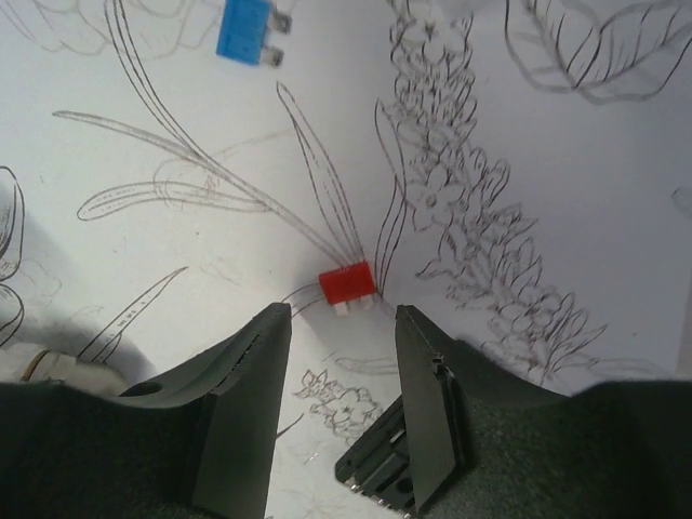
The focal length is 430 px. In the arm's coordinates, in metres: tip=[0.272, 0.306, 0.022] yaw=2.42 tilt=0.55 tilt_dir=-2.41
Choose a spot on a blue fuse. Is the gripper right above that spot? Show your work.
Blue fuse: at (249, 18)
Going straight down, the gripper lands at: (332, 300)
Error right in the image ≈ -0.022 m
Error up in the image ≈ 0.094 m
Image right, in the arm's axes = (cos(yaw), sin(yaw)) = (cos(2.42), sin(2.42)) = (-0.751, 0.661)
Image up, in the arm's axes = (-sin(yaw), cos(yaw)) = (-0.661, -0.751)
Move = error right * image right + error up * image up = -0.022 * (-0.751, 0.661) + 0.094 * (-0.661, -0.751) = (-0.046, -0.085) m
New position = tip + move = (0.272, 0.306) + (-0.046, -0.085) = (0.226, 0.221) m
Distance to move = sqrt((-0.046)^2 + (-0.085)^2) = 0.097 m
Lined up (within 0.02 m)? 0.097 >= 0.02, so no
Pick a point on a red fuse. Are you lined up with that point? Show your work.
Red fuse: at (347, 283)
Going straight down, the gripper lands at: (332, 300)
Error right in the image ≈ 0.006 m
Error up in the image ≈ 0.007 m
Image right, in the arm's axes = (cos(yaw), sin(yaw)) = (cos(2.42), sin(2.42)) = (-0.751, 0.661)
Image up, in the arm's axes = (-sin(yaw), cos(yaw)) = (-0.661, -0.751)
Move = error right * image right + error up * image up = 0.006 * (-0.751, 0.661) + 0.007 * (-0.661, -0.751) = (-0.009, -0.001) m
New position = tip + move = (0.272, 0.306) + (-0.009, -0.001) = (0.263, 0.305) m
Distance to move = sqrt((-0.009)^2 + (-0.001)^2) = 0.009 m
Lined up (within 0.02 m)? 0.009 < 0.02, so yes
